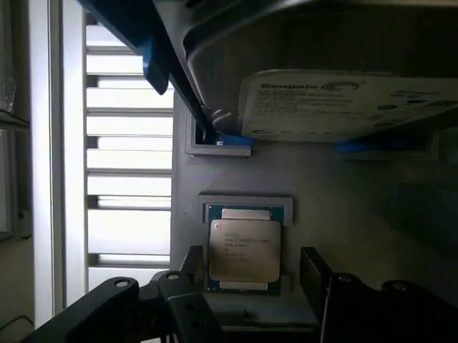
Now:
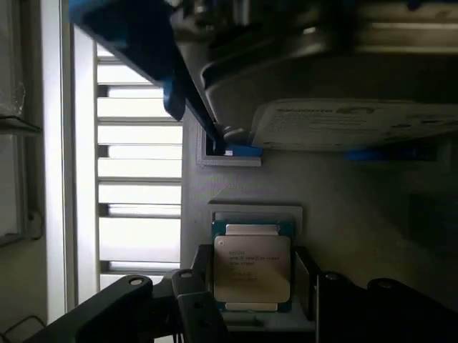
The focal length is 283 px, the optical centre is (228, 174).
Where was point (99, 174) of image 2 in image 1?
[88, 166]
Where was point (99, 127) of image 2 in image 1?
[88, 118]
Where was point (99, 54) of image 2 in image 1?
[88, 43]
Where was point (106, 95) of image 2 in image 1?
[96, 85]
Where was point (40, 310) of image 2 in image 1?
[28, 310]
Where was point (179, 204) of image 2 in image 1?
[169, 195]
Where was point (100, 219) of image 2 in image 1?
[89, 211]
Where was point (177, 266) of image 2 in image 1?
[168, 260]
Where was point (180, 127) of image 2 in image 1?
[171, 118]
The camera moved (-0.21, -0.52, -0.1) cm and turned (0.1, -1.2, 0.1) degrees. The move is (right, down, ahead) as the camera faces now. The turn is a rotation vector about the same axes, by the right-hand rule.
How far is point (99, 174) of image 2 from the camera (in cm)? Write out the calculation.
Same point in image 1: (88, 166)
Lens distortion: small
With the camera's turn undone = (88, 166) rotated by (-0.1, 1.2, -0.1) degrees = (95, 167)
Disparity in y = 167 - 174 = -7 px, too small to triangulate
Depth ≈ 19.1 cm
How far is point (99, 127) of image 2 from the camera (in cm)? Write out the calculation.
Same point in image 1: (88, 118)
Lens distortion: small
With the camera's turn undone = (88, 118) rotated by (-0.1, 1.2, -0.1) degrees = (95, 119)
Disparity in y = 119 - 127 = -8 px, too small to triangulate
Depth ≈ 19.0 cm
